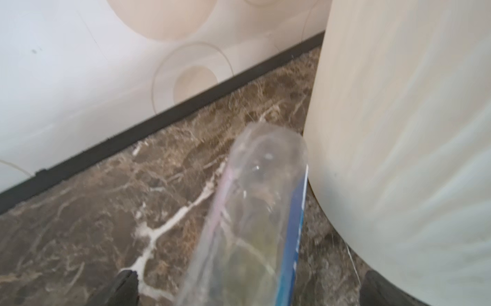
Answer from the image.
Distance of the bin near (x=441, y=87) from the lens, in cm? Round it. roughly 7 cm
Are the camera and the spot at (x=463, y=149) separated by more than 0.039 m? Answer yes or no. yes
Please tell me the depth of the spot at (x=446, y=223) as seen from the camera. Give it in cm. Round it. roughly 9 cm
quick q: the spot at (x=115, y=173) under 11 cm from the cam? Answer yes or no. no
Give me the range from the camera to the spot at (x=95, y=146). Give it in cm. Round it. roughly 23 cm
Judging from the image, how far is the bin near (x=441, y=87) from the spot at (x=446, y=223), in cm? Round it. roughly 5 cm
